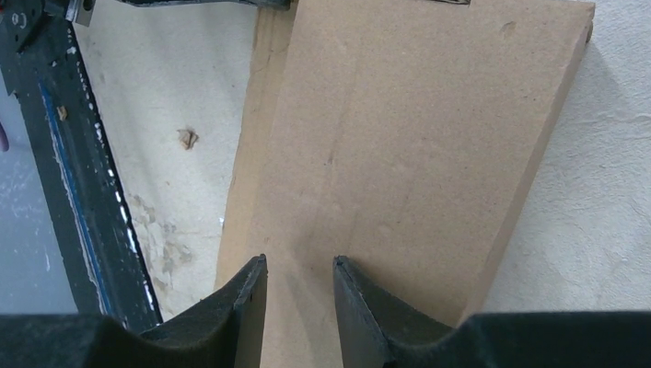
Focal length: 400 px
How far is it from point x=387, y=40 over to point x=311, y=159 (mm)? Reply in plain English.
Best guess: 49 millimeters.
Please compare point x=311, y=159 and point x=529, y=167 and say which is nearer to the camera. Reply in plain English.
Point x=529, y=167 is closest.
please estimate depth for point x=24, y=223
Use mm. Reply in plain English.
394 millimeters or so.
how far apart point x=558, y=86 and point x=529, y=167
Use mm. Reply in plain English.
About 23 millimeters apart.
